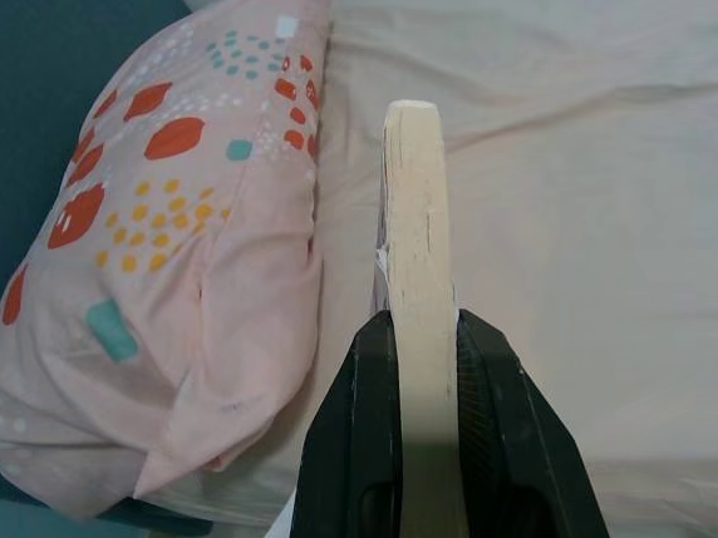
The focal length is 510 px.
- point (295, 280) camera range (centimetres): 42.6
- farther from lens, point (691, 307) or point (53, 302): point (53, 302)
- point (182, 345) vs point (606, 60) farther: point (606, 60)
- point (451, 504) distance to camera (centimetres): 8.1
- point (691, 307) / point (53, 302) distance (centimetres): 49.2
- point (441, 460) distance to camera (centimetres): 8.2
